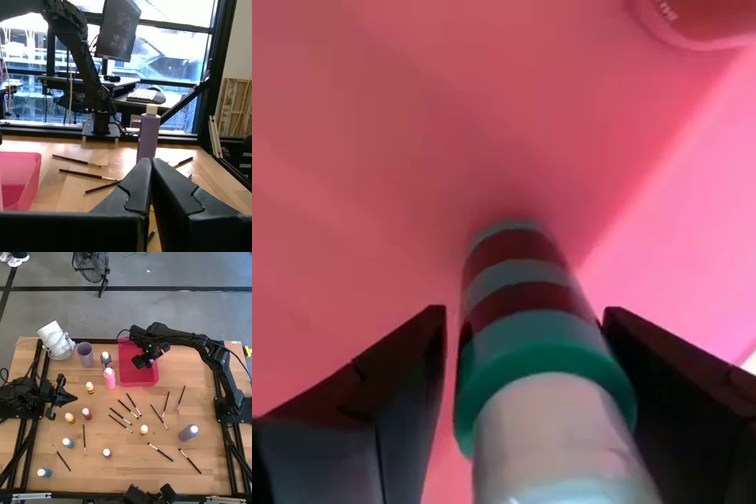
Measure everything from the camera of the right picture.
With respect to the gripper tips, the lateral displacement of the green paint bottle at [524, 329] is 0.4 cm left.
